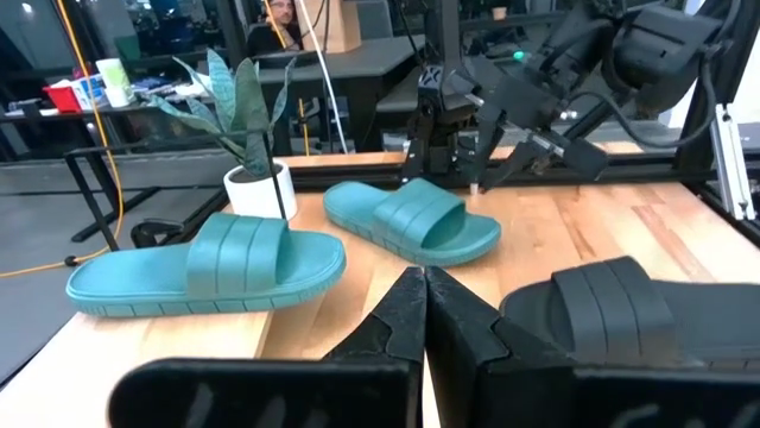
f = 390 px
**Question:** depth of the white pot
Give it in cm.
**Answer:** 55.4

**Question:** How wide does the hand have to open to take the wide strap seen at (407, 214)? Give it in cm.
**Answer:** 9.9

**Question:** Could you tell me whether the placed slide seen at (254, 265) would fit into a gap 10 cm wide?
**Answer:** yes

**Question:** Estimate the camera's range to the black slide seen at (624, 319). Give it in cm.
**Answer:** 28.7

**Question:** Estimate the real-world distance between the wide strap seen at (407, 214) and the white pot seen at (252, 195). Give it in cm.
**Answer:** 23.6

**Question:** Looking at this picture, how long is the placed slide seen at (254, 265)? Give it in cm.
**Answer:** 25.3

